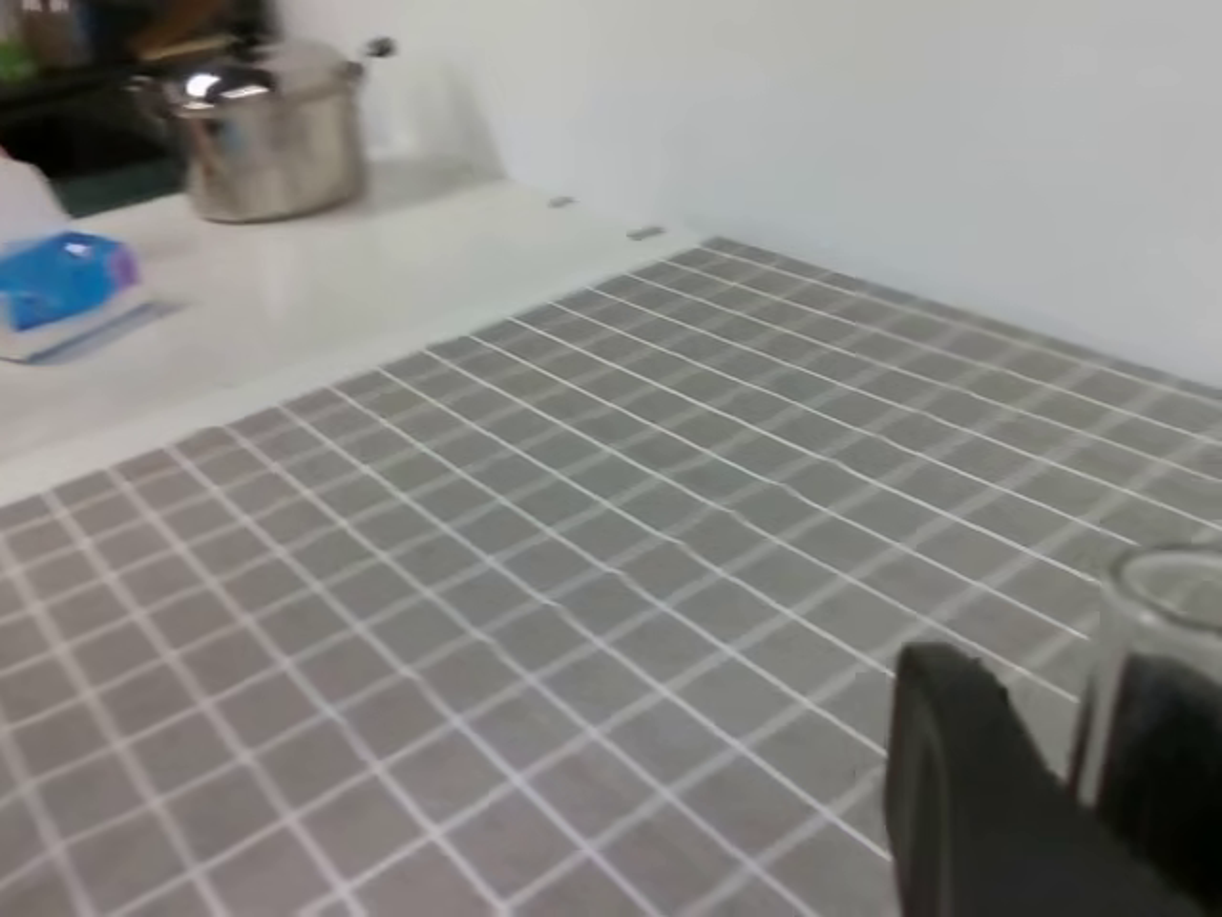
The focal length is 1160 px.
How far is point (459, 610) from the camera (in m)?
0.587
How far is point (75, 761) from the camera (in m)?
0.513
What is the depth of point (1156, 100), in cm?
68.6
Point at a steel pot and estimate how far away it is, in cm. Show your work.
Location: (260, 119)
Edge pixels: (169, 133), (358, 129)
Apparent size = sqrt((358 - 169)^2 + (133 - 129)^2) = 189 px
Actual size: about 20.5 cm
Distance = focal length * actual size / apparent size = 1160 * 20.5 / 189 = 125.8 cm
